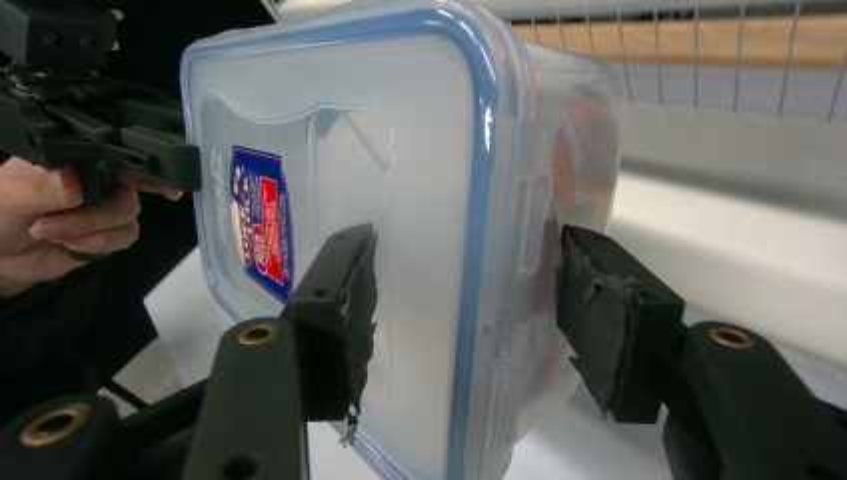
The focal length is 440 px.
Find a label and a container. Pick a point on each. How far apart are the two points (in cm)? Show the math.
Label: pixel (262, 221), depth ≈ 17.9 cm
Container: pixel (400, 231), depth ≈ 9.5 cm
Offset across the image ≈ 6.1 cm
Depth offset = 17.9 − 9.5 = 8.4 cm
Straight-line distance = √(offset across the image² + depth offset²) = √(6.1² + 8.4²) = 10.4 cm
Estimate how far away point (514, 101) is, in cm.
7.3
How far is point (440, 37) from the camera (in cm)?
7.6
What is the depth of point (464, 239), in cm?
8.3
